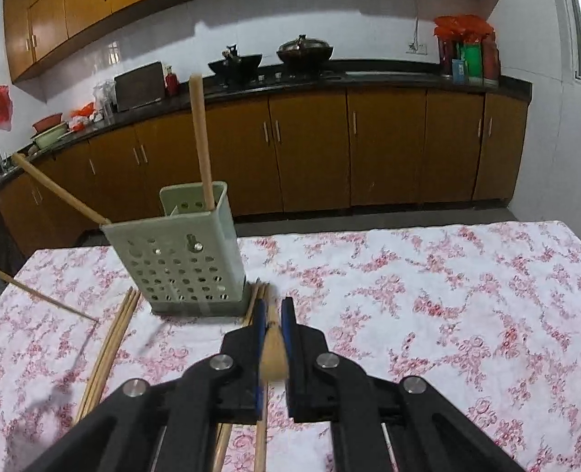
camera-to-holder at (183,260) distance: 0.27m
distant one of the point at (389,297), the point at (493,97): the point at (493,97)
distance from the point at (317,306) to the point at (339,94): 1.21m
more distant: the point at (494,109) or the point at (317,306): the point at (494,109)
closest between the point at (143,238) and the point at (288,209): the point at (143,238)
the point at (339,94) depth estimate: 1.23m
